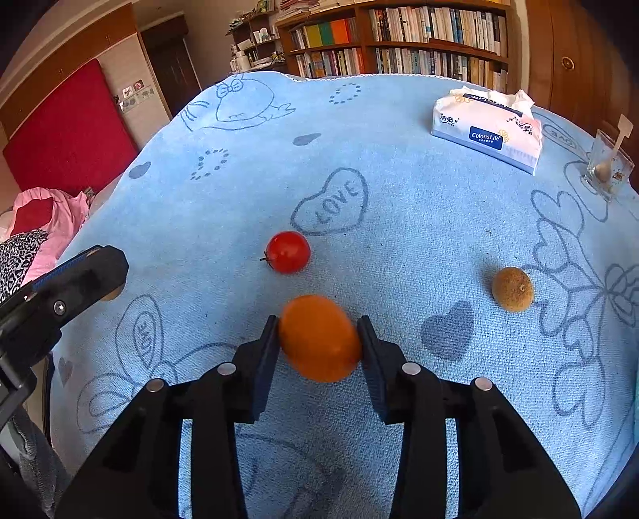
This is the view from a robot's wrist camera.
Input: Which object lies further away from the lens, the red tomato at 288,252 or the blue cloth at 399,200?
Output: Probably the blue cloth.
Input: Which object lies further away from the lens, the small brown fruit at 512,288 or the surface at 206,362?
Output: Probably the surface at 206,362.
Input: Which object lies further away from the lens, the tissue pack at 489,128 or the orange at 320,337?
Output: Probably the tissue pack.
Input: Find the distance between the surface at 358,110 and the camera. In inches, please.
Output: That's 11.7 in.
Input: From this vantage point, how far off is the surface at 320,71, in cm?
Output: Around 138.3 cm.
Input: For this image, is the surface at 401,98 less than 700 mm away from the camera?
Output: yep
